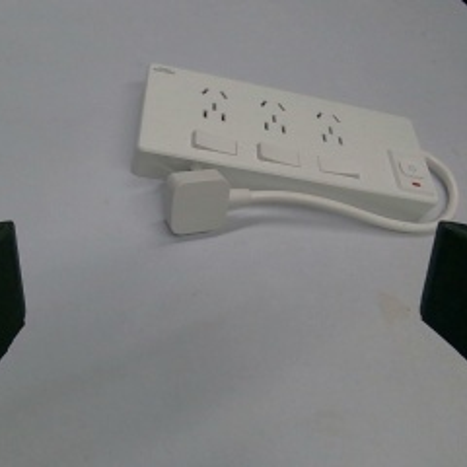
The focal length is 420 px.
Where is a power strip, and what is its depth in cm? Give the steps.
Pixel: (285, 141)
Edges: (142, 119), (426, 168)
Size in pixels = √((426 - 142)² + (168 - 119)²) = 288 px
Physical size ≈ 20.5 cm
Depth = focal length · physical size / size in pixels = 420 · 20.5 / 288 = 29.9 cm
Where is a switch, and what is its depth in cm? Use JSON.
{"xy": [207, 141], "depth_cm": 27.1}
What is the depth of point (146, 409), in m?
0.202
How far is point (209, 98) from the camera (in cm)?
29.7
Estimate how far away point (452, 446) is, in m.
0.227
